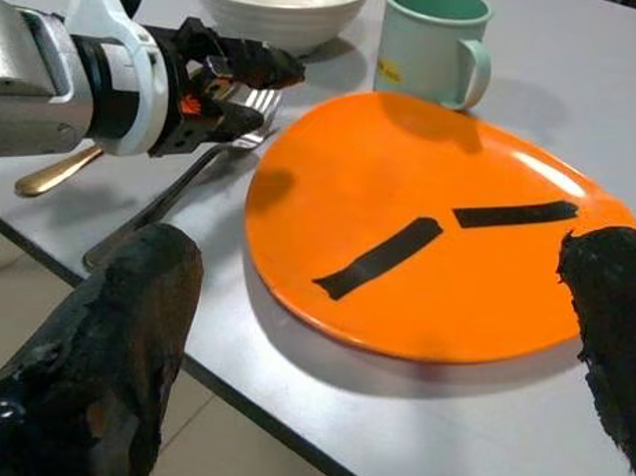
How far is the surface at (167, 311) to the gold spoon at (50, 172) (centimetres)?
30.2 cm

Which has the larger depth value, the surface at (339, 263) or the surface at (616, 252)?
the surface at (339, 263)

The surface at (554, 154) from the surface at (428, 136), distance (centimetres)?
9.7 cm

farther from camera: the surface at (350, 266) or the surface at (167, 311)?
the surface at (350, 266)

